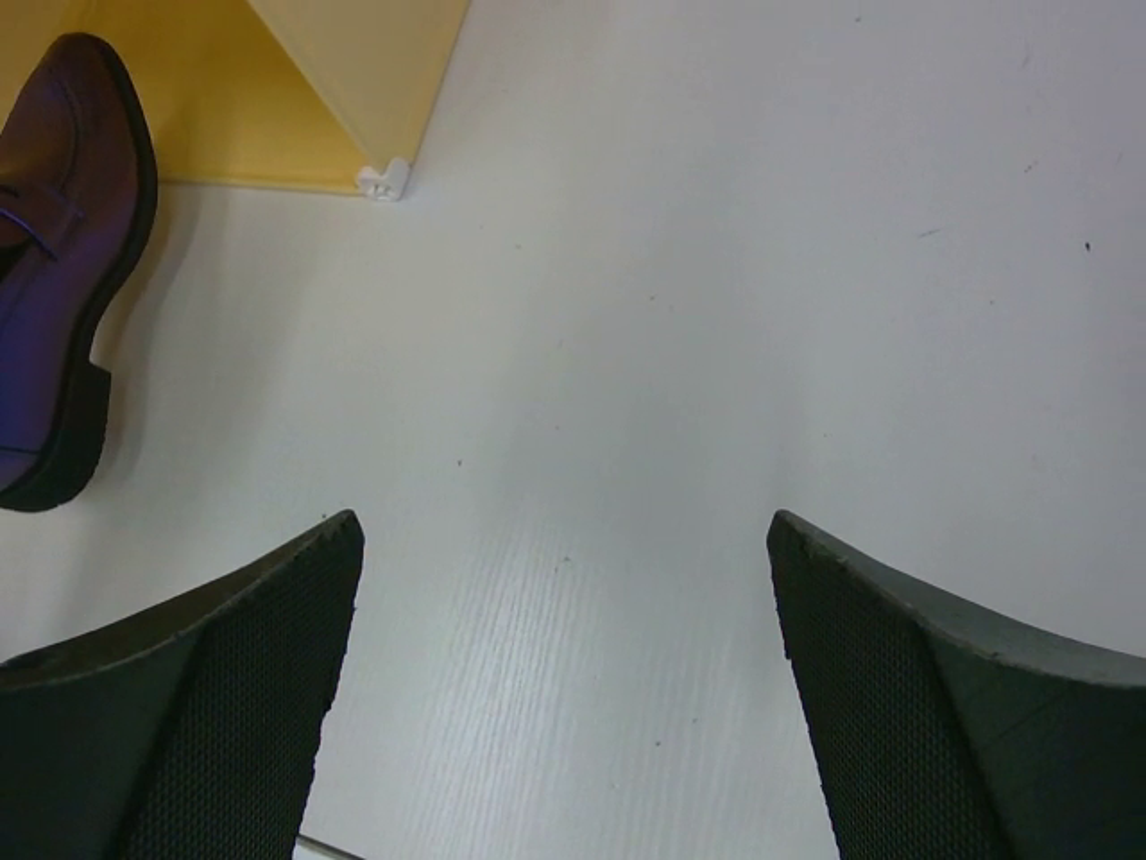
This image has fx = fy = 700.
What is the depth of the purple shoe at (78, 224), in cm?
44.3
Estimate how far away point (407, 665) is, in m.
0.367
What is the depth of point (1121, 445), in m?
0.318
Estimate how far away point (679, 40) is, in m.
0.444
